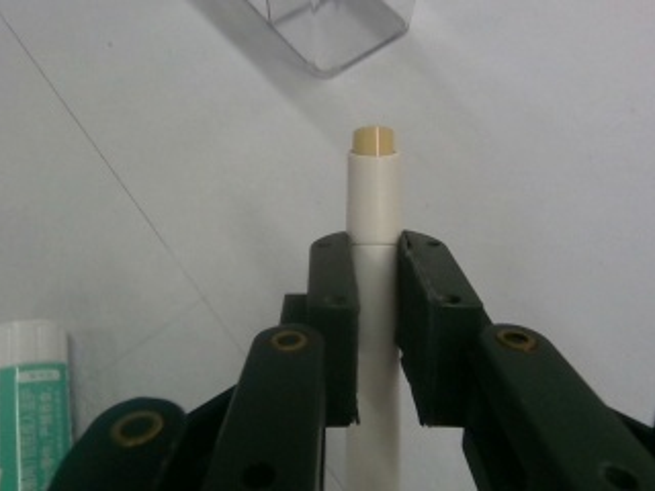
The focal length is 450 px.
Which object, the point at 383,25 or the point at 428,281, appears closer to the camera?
the point at 428,281

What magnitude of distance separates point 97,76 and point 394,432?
0.667 ft

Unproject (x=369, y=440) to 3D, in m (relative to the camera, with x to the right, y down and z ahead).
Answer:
(0.010, 0.044, 0.100)

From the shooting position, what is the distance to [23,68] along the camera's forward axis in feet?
0.69

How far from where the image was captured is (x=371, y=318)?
0.10m

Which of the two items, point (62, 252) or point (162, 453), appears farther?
point (62, 252)

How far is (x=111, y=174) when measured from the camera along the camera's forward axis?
188 millimetres

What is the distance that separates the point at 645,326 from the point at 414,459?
0.349 ft

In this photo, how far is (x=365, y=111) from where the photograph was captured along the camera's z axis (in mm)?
204

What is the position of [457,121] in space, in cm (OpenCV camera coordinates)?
(6.0, -5.7, 20.4)

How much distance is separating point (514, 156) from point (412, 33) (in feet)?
0.27

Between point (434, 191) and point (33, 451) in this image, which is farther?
point (434, 191)

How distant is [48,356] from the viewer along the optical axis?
14.1cm

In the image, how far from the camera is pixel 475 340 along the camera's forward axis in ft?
0.24

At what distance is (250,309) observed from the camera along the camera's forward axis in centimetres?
16.8

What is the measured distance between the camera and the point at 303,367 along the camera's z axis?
0.216 feet

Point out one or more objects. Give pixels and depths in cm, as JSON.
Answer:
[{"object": "white stick", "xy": [373, 215], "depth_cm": 9.7}]

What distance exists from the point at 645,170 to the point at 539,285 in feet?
0.27
